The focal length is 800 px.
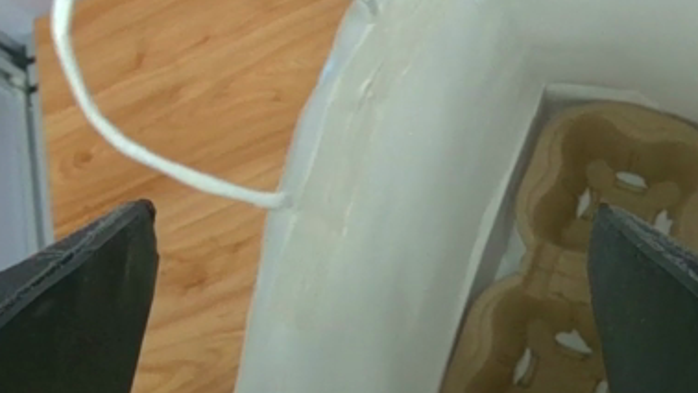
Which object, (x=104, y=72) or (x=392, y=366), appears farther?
(x=104, y=72)

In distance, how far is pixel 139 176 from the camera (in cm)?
60.9

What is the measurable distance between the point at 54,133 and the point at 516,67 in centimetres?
40.1

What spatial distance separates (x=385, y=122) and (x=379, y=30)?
1.75 inches

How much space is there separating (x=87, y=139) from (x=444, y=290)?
0.348 metres

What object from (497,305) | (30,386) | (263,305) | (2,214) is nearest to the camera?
(30,386)

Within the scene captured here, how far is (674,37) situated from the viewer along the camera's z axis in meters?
0.353

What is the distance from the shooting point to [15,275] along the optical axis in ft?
0.348

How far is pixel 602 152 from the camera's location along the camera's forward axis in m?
0.479

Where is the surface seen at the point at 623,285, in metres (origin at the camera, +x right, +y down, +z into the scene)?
(0.043, 0.014, 0.126)

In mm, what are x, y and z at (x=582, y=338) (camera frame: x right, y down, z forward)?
(132, 80, 455)

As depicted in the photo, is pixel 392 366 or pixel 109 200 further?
pixel 109 200

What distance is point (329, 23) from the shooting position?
1.932 ft

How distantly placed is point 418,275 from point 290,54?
264 mm

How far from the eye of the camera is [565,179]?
1.543 ft

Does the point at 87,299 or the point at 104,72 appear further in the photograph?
the point at 104,72

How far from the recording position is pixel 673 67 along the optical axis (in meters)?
0.386

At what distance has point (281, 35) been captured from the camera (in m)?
0.602

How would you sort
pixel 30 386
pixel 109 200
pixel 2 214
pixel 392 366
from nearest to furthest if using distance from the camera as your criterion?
pixel 30 386, pixel 392 366, pixel 109 200, pixel 2 214

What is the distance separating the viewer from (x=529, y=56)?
420 mm

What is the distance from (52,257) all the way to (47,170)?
22.22 inches

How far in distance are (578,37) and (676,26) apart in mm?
60

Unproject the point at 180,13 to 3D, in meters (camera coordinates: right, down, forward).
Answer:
(-0.137, -0.149, 0.641)
